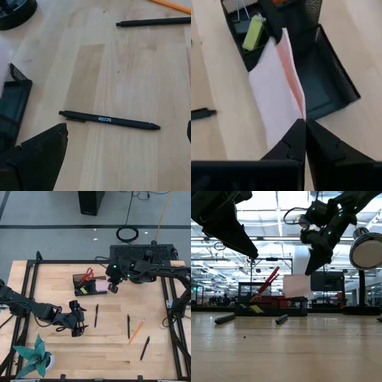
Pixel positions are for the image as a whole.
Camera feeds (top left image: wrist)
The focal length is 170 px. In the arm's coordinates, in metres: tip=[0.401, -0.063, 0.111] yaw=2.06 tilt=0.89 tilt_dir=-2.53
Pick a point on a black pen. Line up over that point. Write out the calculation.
Black pen: pixel (109, 120)
Going straight down, the gripper lands at: (135, 161)
Gap right in the image ≈ -0.030 m
Gap up in the image ≈ 0.054 m
Image right, in the arm's axes = (cos(yaw), sin(yaw)) = (cos(2.06), sin(2.06)) = (-0.470, 0.883)
Image up, in the arm's axes = (-sin(yaw), cos(yaw)) = (-0.883, -0.470)
Move = gap right × image right + gap up × image up = -0.030 × (-0.470, 0.883) + 0.054 × (-0.883, -0.470) = (-0.034, -0.052) m
Target = tip + move = (0.401, -0.063) + (-0.034, -0.052) = (0.367, -0.115) m
Length of the move = √((-0.034)² + (-0.052)²) = 0.062 m
Lined up to begin with (within 0.02 m)? 0.062 ≥ 0.02, so no
